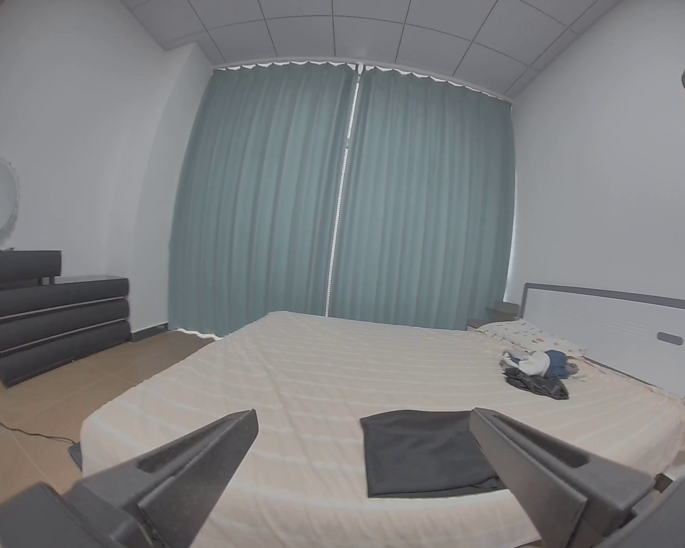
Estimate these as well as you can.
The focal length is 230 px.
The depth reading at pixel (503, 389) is sixty-four centimetres.
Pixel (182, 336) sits one hundred ninety-five centimetres from the camera.
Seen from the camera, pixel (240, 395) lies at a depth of fifty-one centimetres.
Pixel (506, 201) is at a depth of one hundred ninety-three centimetres.
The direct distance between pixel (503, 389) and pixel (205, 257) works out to two hundred forty centimetres.
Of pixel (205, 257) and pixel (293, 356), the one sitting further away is pixel (205, 257).
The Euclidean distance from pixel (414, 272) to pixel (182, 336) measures two hundred twenty-six centimetres.
